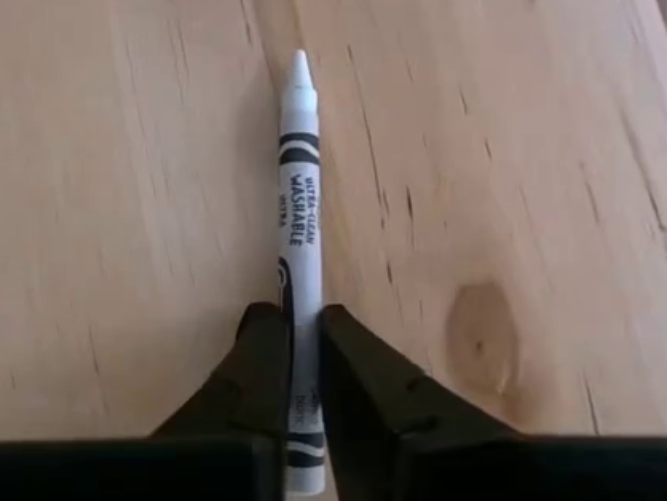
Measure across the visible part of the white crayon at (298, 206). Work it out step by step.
Real span ≈ 8.4 cm
Edges: (295, 51), (305, 495)
Span in the image = √((305 − 295)² + (495 − 51)²) = 444 px
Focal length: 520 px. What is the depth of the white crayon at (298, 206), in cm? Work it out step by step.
Depth = focal length × real span / span in the image = 520 × 8.4 / 444 = 9.8 cm
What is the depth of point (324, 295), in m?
0.101
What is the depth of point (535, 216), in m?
0.105
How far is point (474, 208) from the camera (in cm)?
10.4
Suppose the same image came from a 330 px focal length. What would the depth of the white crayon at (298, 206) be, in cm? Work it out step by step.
Depth = focal length × real span / span in the image = 330 × 8.4 / 444 = 6.2 cm
